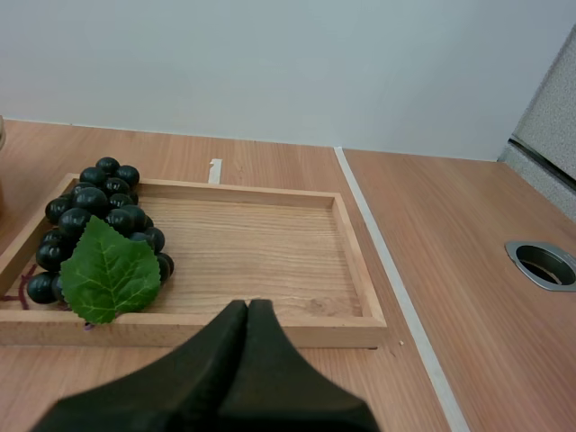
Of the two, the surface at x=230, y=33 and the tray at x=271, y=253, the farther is the surface at x=230, y=33.
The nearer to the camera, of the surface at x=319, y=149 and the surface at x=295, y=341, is the surface at x=295, y=341.
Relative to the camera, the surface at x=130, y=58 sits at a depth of 40.2 cm.
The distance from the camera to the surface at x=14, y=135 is 40.4 cm.
